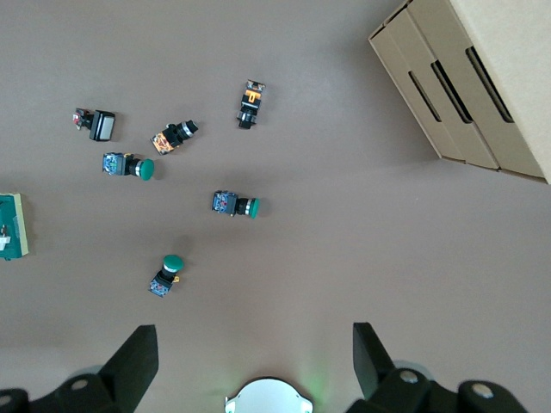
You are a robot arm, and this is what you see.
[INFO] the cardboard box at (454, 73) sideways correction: 213 mm right
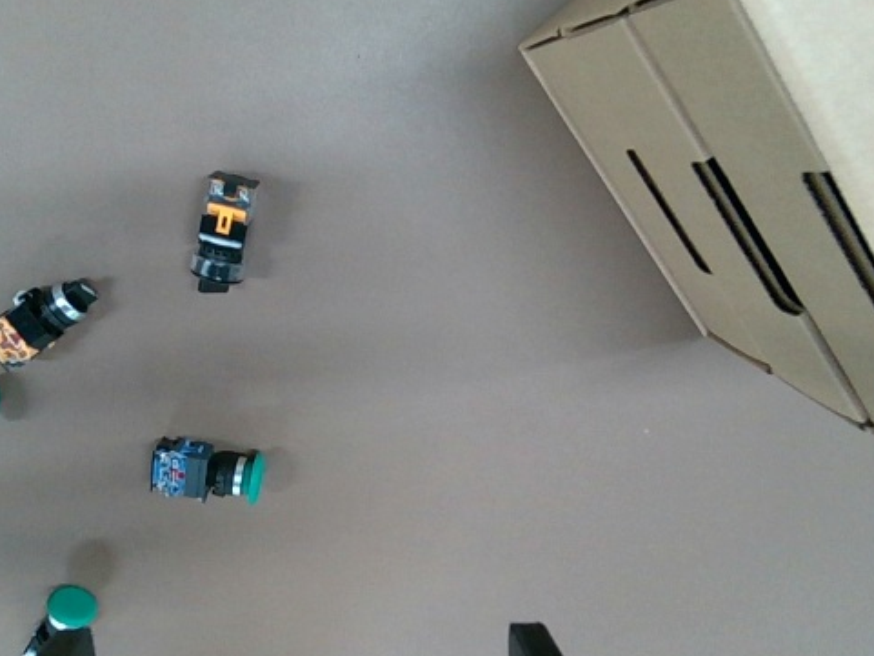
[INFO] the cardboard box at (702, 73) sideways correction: 140 mm right
